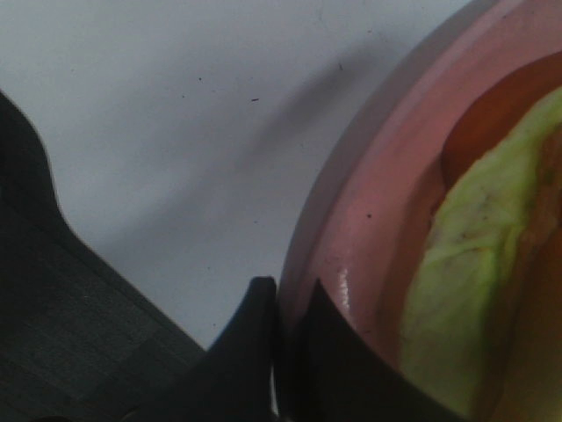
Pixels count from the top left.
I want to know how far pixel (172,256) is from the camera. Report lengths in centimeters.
around 23.8 cm
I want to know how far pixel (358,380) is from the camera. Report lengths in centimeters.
around 7.1 cm
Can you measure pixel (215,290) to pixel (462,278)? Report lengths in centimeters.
around 15.6 cm
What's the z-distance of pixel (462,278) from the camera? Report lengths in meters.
around 0.131 m
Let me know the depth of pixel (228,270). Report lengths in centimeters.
around 25.4 cm
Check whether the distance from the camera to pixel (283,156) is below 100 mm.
no
